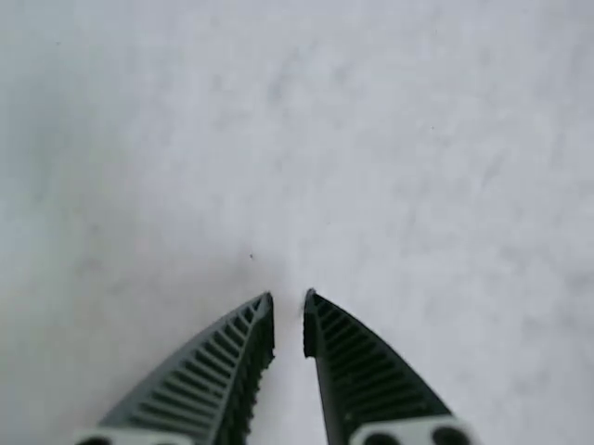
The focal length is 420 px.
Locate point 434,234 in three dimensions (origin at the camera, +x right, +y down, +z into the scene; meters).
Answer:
(0.048, 0.003, 0.146)

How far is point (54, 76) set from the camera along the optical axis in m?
0.17

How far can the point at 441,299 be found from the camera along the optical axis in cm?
14.1

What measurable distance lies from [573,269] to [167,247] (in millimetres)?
139

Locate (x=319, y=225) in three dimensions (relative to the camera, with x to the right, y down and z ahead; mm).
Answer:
(8, 0, 149)

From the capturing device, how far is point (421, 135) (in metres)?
0.15

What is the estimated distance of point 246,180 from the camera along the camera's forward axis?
15.4 cm

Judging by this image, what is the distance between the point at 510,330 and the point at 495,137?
0.225 feet

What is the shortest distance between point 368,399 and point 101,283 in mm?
103

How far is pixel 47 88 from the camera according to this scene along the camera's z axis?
0.545ft

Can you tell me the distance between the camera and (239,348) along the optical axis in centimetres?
10.2

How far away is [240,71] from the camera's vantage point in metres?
0.17

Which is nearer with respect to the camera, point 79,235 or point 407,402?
point 407,402

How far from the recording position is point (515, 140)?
15.4 cm

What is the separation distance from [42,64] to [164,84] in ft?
0.17

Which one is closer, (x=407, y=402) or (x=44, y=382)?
(x=407, y=402)

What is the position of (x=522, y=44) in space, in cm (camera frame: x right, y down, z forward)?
(8.7, -7.0, 16.3)

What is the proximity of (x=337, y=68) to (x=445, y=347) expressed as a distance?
0.358 feet

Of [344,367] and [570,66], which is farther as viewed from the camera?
[570,66]

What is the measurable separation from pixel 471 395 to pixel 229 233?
0.10m

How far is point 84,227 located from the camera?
15.2cm
